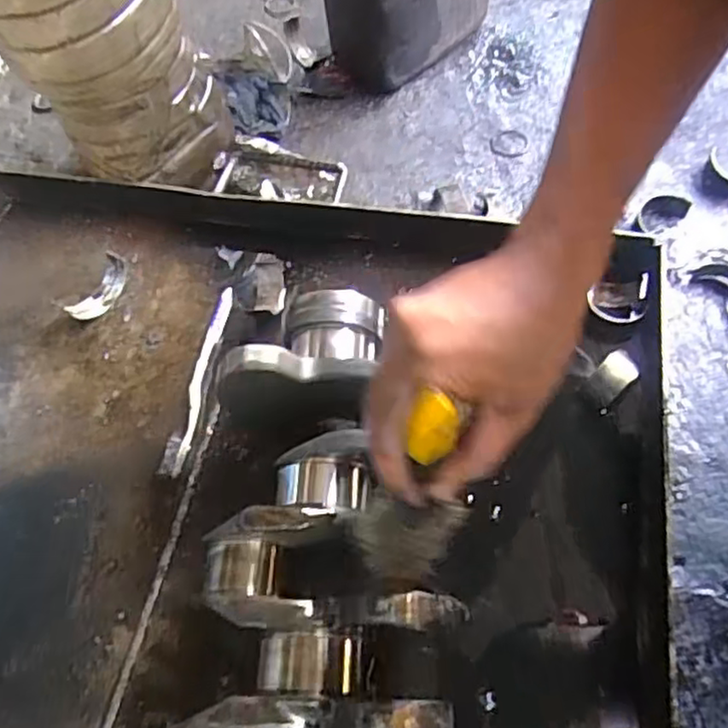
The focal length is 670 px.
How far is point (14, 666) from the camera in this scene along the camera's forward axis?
52.9cm

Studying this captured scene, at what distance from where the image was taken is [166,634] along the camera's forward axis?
0.519m

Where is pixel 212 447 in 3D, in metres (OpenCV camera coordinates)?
(-0.126, 0.065, 0.574)

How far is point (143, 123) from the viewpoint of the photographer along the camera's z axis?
0.600 metres

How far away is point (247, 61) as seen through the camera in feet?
2.450

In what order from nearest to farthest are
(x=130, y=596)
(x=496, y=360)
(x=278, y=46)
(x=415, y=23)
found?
(x=496, y=360)
(x=130, y=596)
(x=415, y=23)
(x=278, y=46)

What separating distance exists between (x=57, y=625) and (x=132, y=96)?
1.416ft

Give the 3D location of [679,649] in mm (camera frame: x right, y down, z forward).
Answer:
(218, 191, 491)

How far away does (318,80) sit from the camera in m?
0.778

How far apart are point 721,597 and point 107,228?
0.642 metres

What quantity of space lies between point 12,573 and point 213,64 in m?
0.554

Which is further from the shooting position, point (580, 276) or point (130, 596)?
point (130, 596)

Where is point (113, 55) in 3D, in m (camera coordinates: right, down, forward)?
(-0.212, -0.261, 0.532)

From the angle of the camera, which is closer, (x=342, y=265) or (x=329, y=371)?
(x=329, y=371)

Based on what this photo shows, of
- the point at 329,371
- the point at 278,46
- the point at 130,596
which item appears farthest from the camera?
the point at 278,46

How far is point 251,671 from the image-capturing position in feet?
1.675

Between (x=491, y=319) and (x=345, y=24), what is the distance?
557 mm

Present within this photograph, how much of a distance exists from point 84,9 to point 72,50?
0.040 m

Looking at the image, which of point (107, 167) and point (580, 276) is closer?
point (580, 276)

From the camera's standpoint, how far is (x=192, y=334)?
630 millimetres

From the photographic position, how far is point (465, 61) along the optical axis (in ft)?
2.592

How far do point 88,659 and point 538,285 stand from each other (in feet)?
1.412

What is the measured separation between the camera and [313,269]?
646mm
